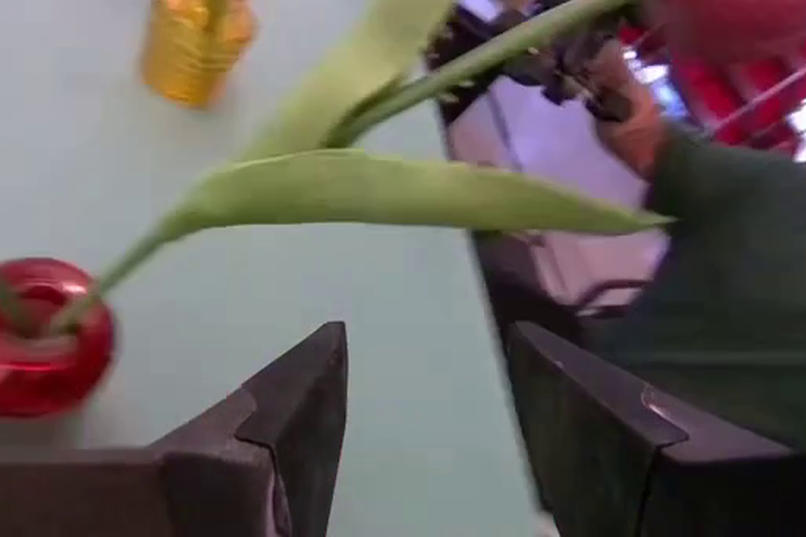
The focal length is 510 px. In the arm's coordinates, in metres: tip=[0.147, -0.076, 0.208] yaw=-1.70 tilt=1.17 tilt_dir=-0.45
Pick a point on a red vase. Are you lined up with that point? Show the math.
Red vase: at (18, 341)
Going straight down, the gripper lands: below the image
Error right in the image ~ -0.075 m
Error up in the image ~ 0.020 m
Image right, in the arm's axes = (cos(yaw), sin(yaw)) = (cos(-1.70), sin(-1.70)) = (-0.129, -0.992)
Image up, in the arm's axes = (-sin(yaw), cos(yaw)) = (0.992, -0.129)
Move = error right * image right + error up * image up = -0.075 * (-0.129, -0.992) + 0.020 * (0.992, -0.129) = (0.030, 0.072) m
Goal = tip + move = (0.147, -0.076) + (0.030, 0.072) = (0.177, -0.004) m
Distance to move = sqrt(0.030**2 + 0.072**2) = 0.078 m
Lined up (within 0.02 m)? 0.078 >= 0.02, so no
